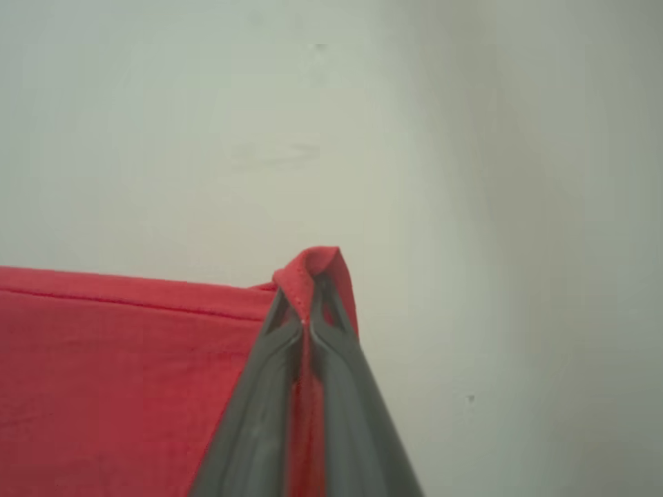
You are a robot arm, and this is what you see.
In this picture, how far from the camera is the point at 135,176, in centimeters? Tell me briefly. Estimated at 37.2 centimeters.
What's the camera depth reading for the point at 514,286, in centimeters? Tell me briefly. Roughly 37.8 centimeters from the viewpoint.
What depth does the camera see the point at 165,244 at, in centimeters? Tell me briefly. About 36.7 centimeters.
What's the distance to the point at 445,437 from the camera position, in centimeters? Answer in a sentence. I'd estimate 35.7 centimeters.
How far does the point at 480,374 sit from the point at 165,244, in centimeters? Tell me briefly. Around 37.6 centimeters, point to point.
